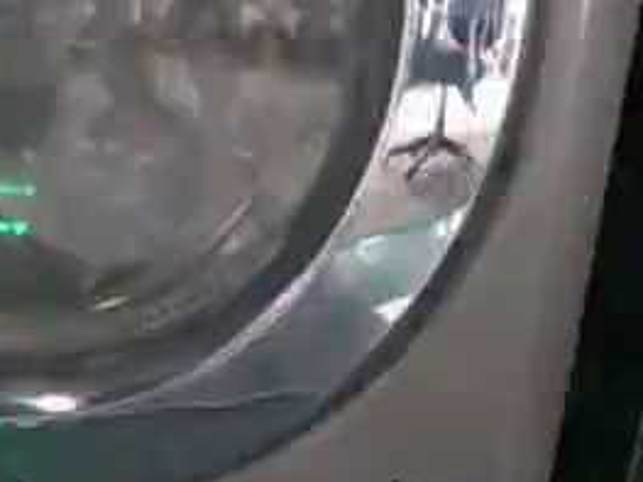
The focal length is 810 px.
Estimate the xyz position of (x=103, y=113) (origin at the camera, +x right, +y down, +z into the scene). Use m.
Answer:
(-0.133, -0.077, 0.487)

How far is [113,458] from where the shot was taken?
1.565 feet

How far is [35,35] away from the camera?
1.537 feet

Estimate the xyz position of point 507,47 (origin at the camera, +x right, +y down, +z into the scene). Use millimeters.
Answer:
(93, -99, 451)

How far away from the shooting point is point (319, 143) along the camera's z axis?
0.49m

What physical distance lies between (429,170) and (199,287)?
155 mm

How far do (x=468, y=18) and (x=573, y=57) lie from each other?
0.241 feet

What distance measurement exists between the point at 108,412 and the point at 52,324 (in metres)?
0.08

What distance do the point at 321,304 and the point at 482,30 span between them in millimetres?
168

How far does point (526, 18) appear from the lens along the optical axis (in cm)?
45.2

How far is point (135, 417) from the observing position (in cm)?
47.6

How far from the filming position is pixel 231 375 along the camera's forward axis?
479 millimetres

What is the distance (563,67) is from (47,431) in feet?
1.19

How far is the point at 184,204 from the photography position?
50.2 cm

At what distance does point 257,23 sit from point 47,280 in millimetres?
206

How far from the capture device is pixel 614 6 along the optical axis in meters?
0.48

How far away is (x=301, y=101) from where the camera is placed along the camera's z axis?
0.49 m

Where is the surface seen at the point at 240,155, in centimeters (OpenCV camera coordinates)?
(-5.1, -5.1, 49.8)
